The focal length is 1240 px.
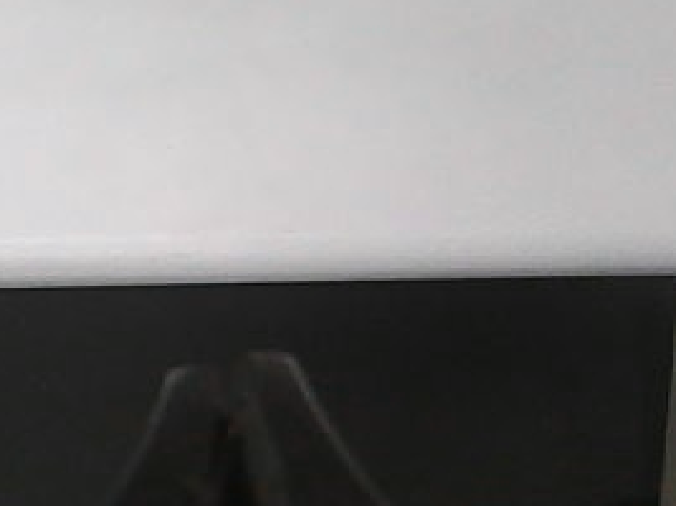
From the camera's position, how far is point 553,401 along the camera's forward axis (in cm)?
116.3

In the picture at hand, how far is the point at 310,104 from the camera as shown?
1.323 ft

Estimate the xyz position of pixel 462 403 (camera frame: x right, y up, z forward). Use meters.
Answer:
(0.109, -0.132, 1.149)

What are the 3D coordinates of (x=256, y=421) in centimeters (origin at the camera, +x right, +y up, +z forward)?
(-0.6, -1.3, 10.1)

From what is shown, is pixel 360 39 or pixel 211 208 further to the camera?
pixel 360 39

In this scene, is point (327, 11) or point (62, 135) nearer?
point (62, 135)

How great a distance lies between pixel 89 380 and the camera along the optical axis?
3.375ft

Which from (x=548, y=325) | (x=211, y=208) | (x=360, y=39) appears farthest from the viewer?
(x=548, y=325)

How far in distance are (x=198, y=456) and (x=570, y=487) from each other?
3.575ft

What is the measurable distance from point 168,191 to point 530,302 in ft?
2.62

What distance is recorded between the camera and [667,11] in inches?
17.04

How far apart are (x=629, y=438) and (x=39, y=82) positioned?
88.1 centimetres

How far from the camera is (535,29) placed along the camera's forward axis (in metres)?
0.42

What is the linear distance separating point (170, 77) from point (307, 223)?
0.07 m

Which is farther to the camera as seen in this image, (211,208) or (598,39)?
(598,39)

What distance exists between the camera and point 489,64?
417mm

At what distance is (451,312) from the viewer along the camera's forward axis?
1144 mm

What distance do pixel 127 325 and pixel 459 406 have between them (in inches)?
12.99

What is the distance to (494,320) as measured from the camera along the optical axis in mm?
1160

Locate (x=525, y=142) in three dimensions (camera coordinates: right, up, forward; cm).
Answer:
(6.0, 3.6, 40.8)

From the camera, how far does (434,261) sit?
0.39m

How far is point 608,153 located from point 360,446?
0.75 meters

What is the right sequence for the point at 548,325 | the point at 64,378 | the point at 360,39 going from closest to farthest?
1. the point at 360,39
2. the point at 64,378
3. the point at 548,325
